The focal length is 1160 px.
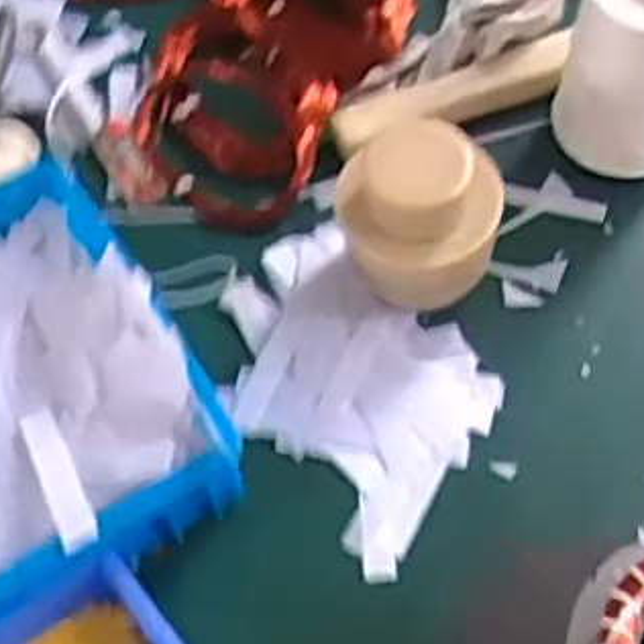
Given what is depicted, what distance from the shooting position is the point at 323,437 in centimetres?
79.1

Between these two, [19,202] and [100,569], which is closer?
[100,569]

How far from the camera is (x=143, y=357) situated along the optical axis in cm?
75.8

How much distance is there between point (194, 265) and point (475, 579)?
315mm

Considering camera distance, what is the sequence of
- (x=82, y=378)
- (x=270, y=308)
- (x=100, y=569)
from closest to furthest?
(x=100, y=569), (x=82, y=378), (x=270, y=308)

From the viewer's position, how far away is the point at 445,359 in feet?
2.71

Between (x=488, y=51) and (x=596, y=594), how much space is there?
0.50 meters

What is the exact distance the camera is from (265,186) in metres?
0.94

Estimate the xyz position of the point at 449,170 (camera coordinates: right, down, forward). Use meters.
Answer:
(0.085, -0.101, 0.764)

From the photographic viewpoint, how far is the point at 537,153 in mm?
916

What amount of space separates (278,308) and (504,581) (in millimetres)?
253

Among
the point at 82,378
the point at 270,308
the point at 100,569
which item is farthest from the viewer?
the point at 270,308

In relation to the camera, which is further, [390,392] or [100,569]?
[390,392]

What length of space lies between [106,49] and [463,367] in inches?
16.86

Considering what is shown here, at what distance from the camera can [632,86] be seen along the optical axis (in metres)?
0.82

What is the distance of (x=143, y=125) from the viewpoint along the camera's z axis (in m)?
0.93

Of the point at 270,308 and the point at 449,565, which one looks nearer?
the point at 449,565

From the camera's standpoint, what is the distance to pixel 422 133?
0.77 meters

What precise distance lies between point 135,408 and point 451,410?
0.21 metres

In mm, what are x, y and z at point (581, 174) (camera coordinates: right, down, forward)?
(207, -118, 900)

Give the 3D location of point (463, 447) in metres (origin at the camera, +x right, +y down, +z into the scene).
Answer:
(0.098, 0.086, 0.791)

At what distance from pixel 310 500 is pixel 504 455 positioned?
135 millimetres

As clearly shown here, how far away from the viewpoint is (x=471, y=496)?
2.562 feet
